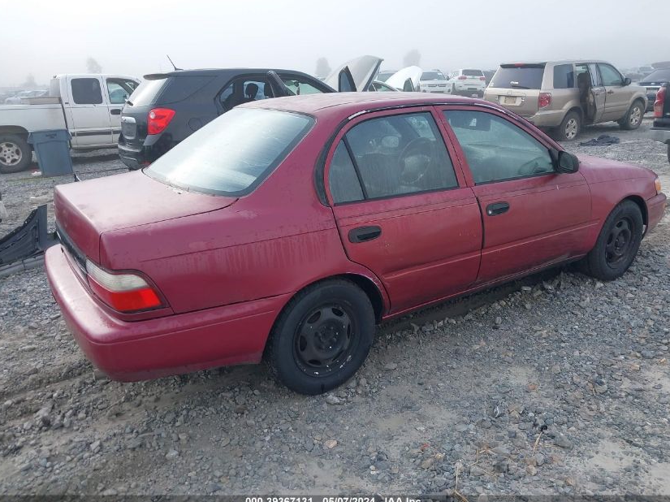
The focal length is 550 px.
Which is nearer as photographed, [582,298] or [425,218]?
[425,218]

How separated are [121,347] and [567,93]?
11.8 meters

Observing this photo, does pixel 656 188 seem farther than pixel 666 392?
Yes

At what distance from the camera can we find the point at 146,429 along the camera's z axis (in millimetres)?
2928

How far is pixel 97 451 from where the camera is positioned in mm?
2763

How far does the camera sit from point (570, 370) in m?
3.40

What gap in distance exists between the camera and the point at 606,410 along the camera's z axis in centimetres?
301

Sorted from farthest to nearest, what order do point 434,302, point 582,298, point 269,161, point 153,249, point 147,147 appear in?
point 147,147, point 582,298, point 434,302, point 269,161, point 153,249

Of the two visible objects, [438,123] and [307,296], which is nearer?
[307,296]

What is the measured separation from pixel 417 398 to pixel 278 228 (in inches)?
50.9

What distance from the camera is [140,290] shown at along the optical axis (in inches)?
99.0

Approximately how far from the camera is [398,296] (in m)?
3.33

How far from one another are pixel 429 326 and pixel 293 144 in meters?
1.75

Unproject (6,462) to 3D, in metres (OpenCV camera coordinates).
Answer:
(-1.61, 1.04, 2.69)

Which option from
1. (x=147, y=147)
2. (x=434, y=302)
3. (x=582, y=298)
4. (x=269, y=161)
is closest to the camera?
(x=269, y=161)

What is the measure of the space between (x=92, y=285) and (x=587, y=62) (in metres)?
12.7

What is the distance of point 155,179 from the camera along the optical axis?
341cm

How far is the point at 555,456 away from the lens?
8.81 ft

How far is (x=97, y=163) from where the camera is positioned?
11.7m

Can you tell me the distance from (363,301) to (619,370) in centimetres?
168

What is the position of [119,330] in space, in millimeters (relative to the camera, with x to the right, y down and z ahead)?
(-992, 365, 2536)

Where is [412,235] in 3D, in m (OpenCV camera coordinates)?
(0.46, -0.09, 3.24)

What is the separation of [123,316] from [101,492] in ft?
2.64
